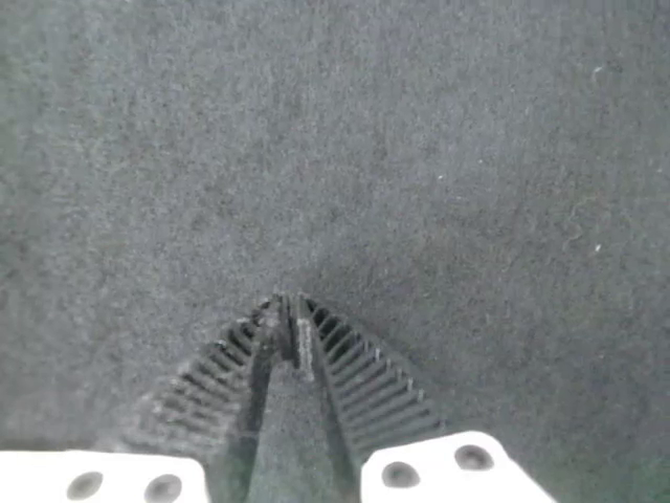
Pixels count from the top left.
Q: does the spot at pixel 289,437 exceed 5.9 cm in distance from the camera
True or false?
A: True
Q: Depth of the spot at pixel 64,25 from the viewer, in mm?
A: About 123 mm from the camera.
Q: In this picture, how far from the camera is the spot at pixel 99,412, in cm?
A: Looks like 13.3 cm.
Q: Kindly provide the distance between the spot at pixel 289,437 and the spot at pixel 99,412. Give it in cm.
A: Roughly 5.3 cm in a straight line.
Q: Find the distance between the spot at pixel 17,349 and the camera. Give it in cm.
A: Maybe 13.1 cm.
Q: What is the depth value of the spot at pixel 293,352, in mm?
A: 121 mm, roughly.
